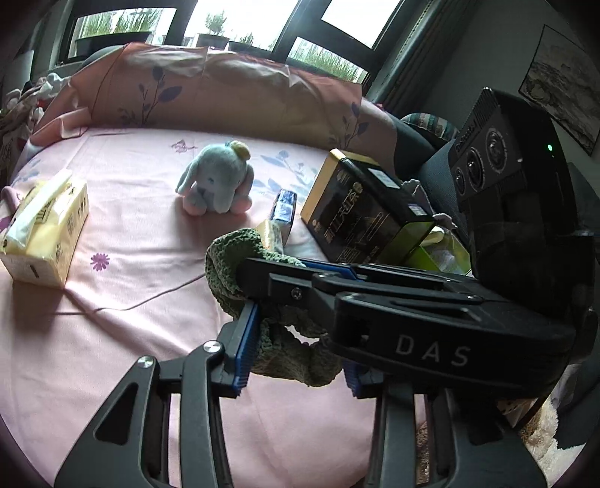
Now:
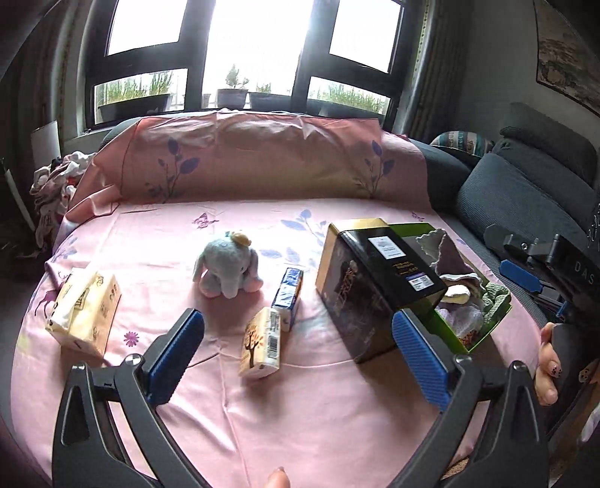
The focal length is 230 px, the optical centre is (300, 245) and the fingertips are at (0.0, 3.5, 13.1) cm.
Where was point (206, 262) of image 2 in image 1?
[200, 171]
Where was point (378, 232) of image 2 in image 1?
[372, 167]
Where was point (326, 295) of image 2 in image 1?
[315, 223]
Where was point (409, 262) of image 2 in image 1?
[404, 194]
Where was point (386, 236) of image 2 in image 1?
[380, 171]
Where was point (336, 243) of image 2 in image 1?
[337, 168]
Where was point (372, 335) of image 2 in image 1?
[374, 254]
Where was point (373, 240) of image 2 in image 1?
[372, 170]
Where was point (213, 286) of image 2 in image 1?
[199, 202]
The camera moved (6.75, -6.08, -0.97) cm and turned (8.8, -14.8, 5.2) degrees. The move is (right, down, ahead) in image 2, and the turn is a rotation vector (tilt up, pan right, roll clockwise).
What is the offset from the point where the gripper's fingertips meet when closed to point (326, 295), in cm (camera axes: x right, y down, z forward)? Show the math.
Match in image 1: (315, 223)
Lens distortion: small
Without the rotation = (315, 223) rotated by (-8.8, 14.8, -5.2) degrees = (376, 254)
Disparity in x = 376 - 326 = 50 px
Pixels from centre = 376 - 300 = 76 px
Depth = (focal length * move right - pixels from centre * move ahead) / disparity = (230 * 6.75 - 76 * (-0.97)) / 50 = (1552.5 - (-73.72)) / 50 = 1626.22 / 50 = 32.5 cm
Right of the camera ≈ 3.7 cm
Down from the camera ≈ 7.2 cm
Offset = (right, down, depth) - fingertips = (3.7, 7.2, 32.5) - (0.0, 3.5, 13.1) = (3.7, 3.7, 19.4) cm
If I closed now, would that point be between the fingertips? no
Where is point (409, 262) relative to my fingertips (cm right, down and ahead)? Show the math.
Match in image 1: (404, 194)
Lens distortion: small
Without the rotation = (404, 194) rotated by (-8.8, 14.8, -5.2) degrees = (478, 212)
Disparity in x = 478 - 409 = 69 px
Pixels from centre = 478 - 300 = 178 px
Depth = (focal length * move right - pixels from centre * move ahead) / disparity = (230 * 6.75 - 178 * (-0.97)) / 69 = (1552.5 - (-172.66)) / 69 = 1725.16 / 69 = 25.0 cm
Right of the camera ≈ 12.9 cm
Down from the camera ≈ 2.0 cm
Offset = (right, down, depth) - fingertips = (12.9, 2.0, 25.0) - (0.0, 3.5, 13.1) = (12.9, -1.5, 11.9) cm
If I closed now, would that point be between the fingertips? no
